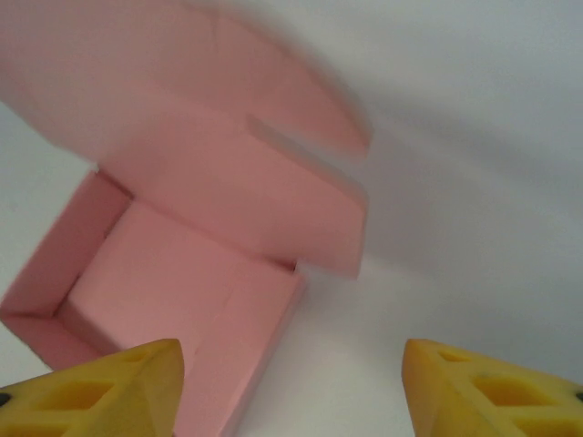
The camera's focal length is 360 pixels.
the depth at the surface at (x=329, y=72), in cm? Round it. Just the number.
27
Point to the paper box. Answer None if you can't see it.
(x=173, y=273)
